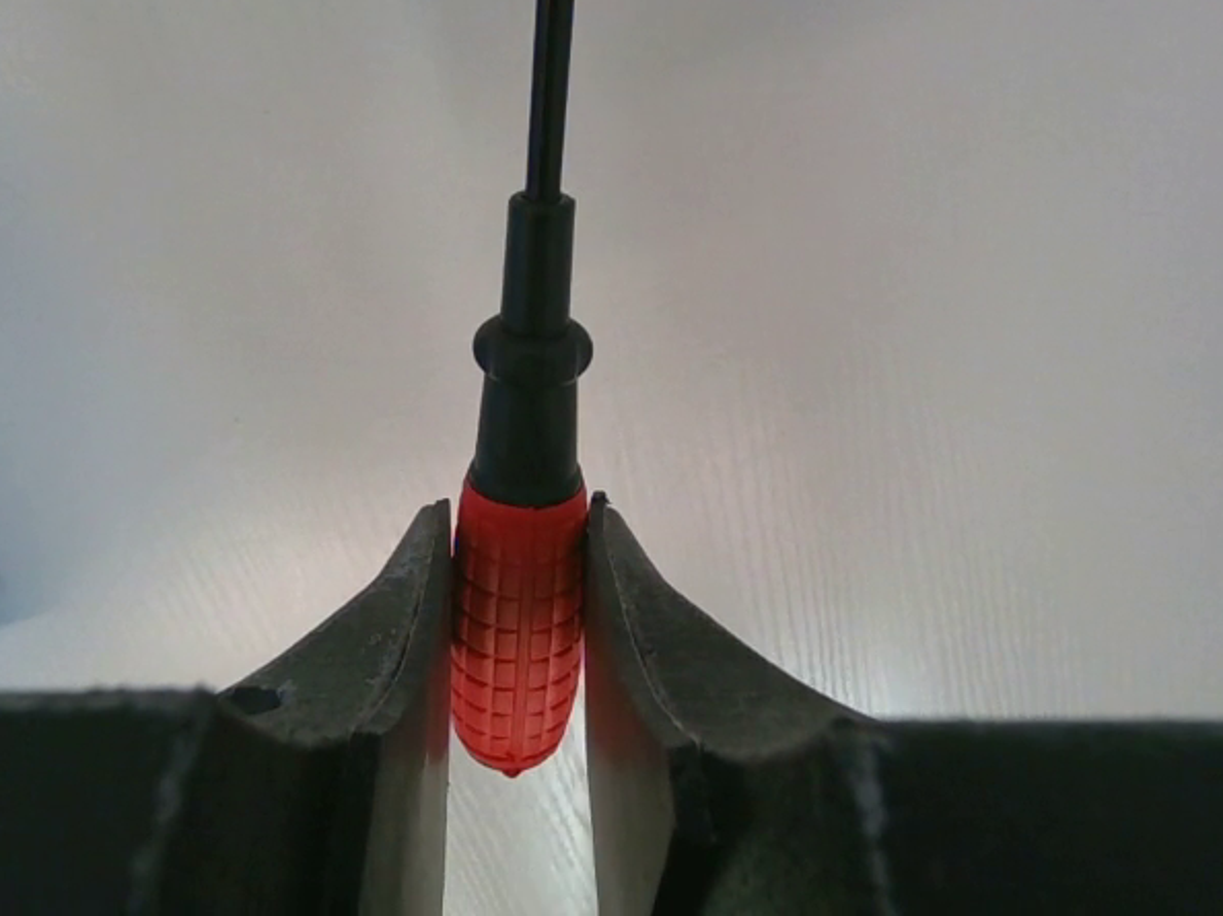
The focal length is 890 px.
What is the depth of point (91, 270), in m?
0.228
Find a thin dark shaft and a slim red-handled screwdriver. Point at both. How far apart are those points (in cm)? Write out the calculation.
Thin dark shaft: at (546, 112), depth ≈ 11.0 cm
Slim red-handled screwdriver: at (521, 503), depth ≈ 12.0 cm
Offset in the image plane ≈ 4.9 cm
Depth offset = 12.0 − 11.0 = 1.0 cm
Distance = √(offset in the image plane² + depth offset²) = √(4.9² + 1.0²) = 5.0 cm
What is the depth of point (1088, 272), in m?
0.225
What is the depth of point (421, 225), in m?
0.222
